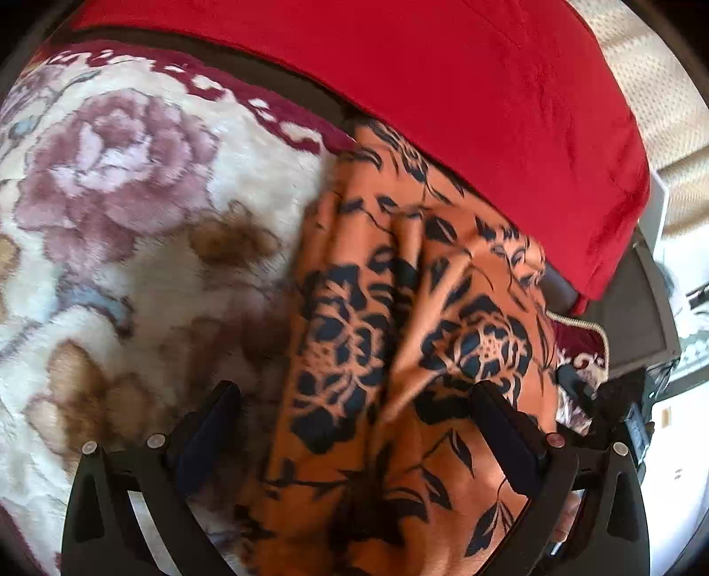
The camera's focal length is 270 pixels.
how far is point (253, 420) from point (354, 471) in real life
56 millimeters
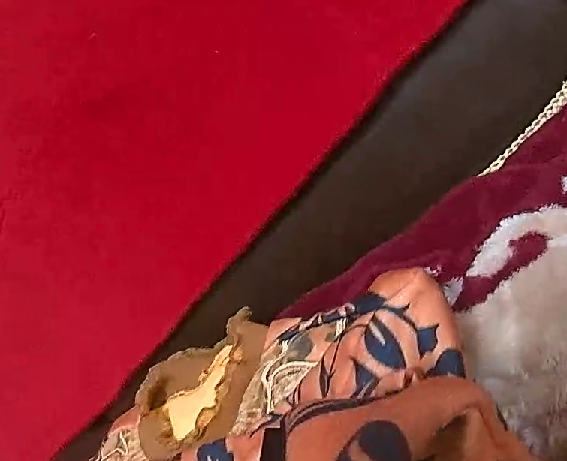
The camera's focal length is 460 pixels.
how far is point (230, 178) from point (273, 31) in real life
132 millimeters
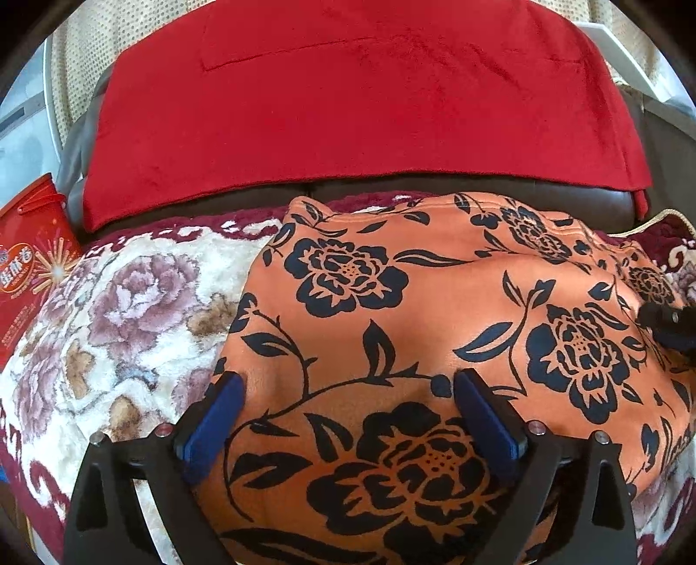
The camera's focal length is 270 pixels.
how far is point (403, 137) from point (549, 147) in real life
238 millimeters
